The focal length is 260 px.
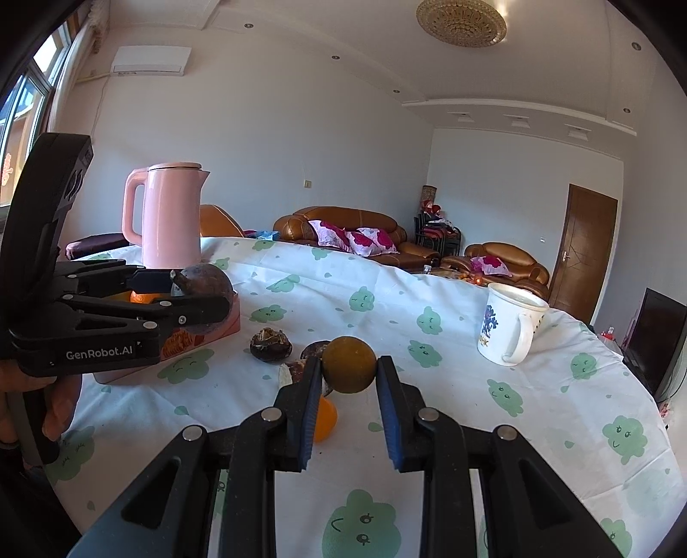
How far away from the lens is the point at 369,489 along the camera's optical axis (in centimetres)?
14.0

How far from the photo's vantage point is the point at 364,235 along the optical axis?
118.66 inches

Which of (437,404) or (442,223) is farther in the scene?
(442,223)

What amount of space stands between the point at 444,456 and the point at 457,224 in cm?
465.7

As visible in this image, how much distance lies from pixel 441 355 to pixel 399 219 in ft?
13.820

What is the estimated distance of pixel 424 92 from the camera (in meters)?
2.905

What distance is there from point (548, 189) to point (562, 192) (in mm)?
241

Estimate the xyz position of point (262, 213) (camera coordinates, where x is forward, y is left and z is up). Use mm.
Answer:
(2692, 924, 895)

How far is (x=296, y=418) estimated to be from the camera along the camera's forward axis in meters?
0.078

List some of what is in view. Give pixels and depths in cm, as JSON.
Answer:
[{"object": "small brown-yellow fruit", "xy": [348, 365], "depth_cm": 11.2}, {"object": "dried crown", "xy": [271, 344], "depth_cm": 25.4}]

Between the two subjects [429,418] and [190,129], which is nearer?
[429,418]

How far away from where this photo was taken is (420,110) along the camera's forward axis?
3.470 m

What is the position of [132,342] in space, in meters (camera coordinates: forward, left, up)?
(0.083, 0.091, -0.020)

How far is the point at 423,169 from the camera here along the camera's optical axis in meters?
4.275

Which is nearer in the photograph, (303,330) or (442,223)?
(303,330)

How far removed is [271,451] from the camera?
0.211 ft

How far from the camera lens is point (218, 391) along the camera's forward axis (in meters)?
0.203

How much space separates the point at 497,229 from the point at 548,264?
3.328ft
